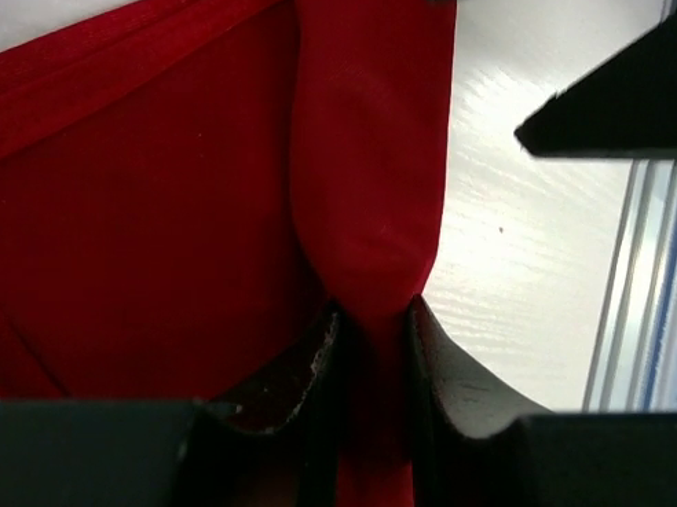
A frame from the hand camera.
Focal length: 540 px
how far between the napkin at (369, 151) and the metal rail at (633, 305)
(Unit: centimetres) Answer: 20.7 cm
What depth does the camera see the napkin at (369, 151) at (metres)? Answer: 0.134 m
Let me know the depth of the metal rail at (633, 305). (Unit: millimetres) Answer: 271 mm
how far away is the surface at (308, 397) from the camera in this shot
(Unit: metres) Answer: 0.083 m
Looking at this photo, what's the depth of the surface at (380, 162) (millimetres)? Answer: 136 mm
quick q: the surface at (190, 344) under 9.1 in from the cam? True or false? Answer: true
